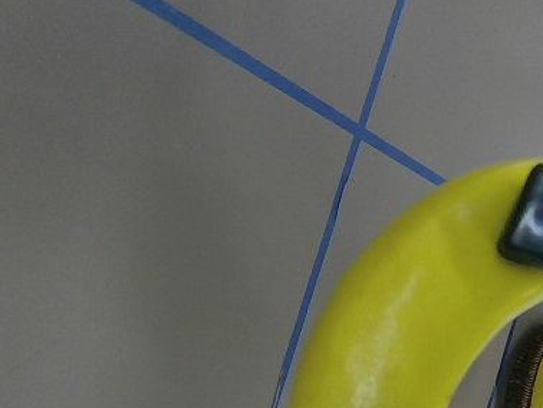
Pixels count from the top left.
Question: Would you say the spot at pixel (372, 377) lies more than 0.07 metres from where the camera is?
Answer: yep

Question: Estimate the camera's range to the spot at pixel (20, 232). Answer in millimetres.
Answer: 367 millimetres.

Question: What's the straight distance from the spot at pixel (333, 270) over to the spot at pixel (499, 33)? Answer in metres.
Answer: Straight line: 0.310 metres.

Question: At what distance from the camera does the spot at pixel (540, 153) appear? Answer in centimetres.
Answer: 79.6 centimetres.

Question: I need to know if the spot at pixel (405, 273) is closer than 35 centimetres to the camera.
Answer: yep

